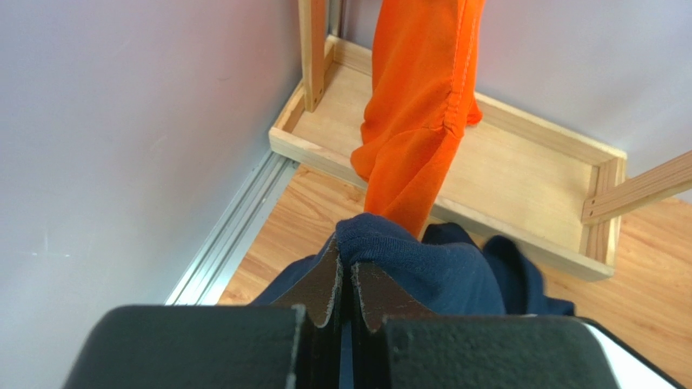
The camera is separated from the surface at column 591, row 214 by 57.8 cm.
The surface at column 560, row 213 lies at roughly 60.4 cm from the camera.
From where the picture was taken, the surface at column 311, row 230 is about 55.7 cm away.
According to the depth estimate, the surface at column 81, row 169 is 28.4 cm from the camera.
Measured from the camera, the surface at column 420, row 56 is 26.7 cm away.
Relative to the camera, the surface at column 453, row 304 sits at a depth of 14.9 cm.
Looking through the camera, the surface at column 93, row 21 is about 24.0 cm away.
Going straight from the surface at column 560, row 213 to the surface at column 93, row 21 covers 66.9 cm.
